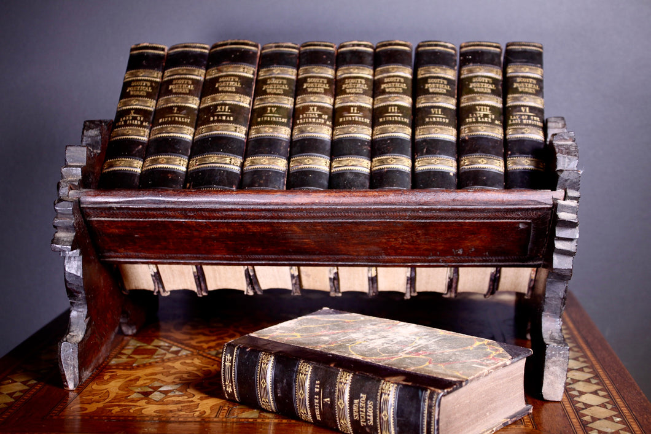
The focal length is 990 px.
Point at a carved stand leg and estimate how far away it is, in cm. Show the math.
Location: (556, 274)
Edges: (545, 399), (562, 120)
Size in the image = √((562 − 545)² + (399 − 120)²) = 280 px
Actual size ≈ 22.5 cm
Distance = focal length × actual size / size in the image = 990 × 22.5 / 280 = 79.6 cm
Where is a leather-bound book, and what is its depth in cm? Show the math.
Location: (223, 116)
Edges: (210, 187), (237, 40)
Size in the image = √((237 − 210)² + (187 − 40)²) = 149 px
Actual size ≈ 13.3 cm
Distance = focal length × actual size / size in the image = 990 × 13.3 / 149 = 88.4 cm
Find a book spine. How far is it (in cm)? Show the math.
Location: (392, 116)
Edges: (390, 187), (393, 40)
Size in the image = √((393 − 390)² + (187 − 40)²) = 147 px
Actual size ≈ 12.9 cm
Distance = focal length × actual size / size in the image = 990 × 12.9 / 147 = 86.9 cm
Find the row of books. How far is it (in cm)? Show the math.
Location: (330, 115)
Edges: (115, 118), (541, 112)
Size in the image = √((541 − 115)² + (118 − 112)²) = 426 px
Actual size ≈ 37.7 cm
Distance = focal length × actual size / size in the image = 990 × 37.7 / 426 = 87.6 cm
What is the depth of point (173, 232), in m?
0.830
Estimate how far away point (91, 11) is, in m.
1.143
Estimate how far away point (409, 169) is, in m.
0.847
